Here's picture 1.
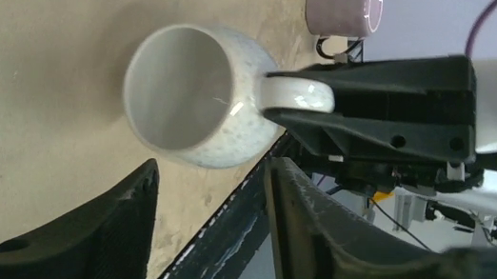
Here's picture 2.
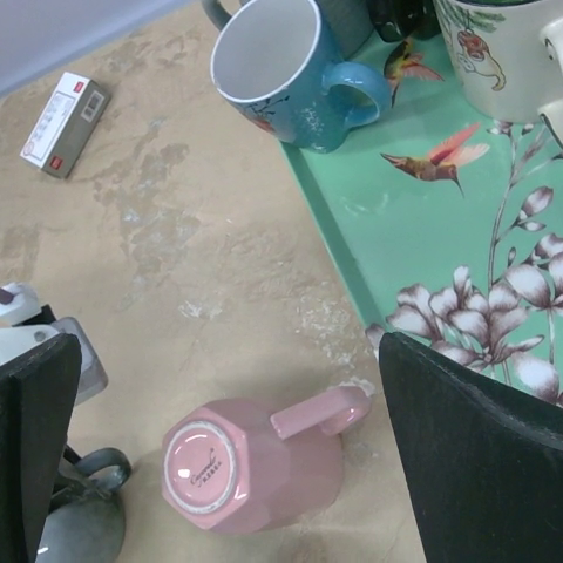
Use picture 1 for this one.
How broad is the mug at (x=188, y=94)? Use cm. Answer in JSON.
{"answer_cm": 9.9}
